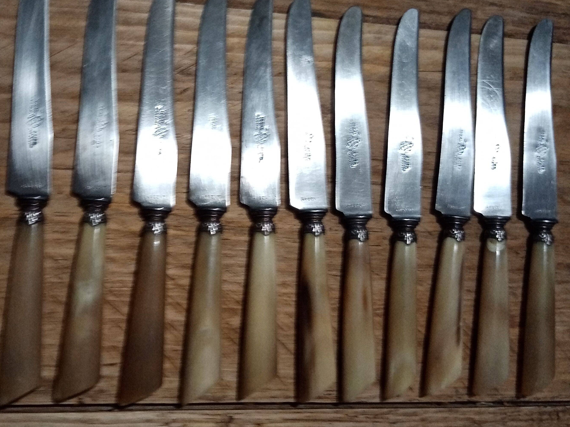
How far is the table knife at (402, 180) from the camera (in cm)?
40.3
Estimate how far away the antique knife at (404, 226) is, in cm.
40.3
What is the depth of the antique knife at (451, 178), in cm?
40.9
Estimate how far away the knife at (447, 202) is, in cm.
40.9
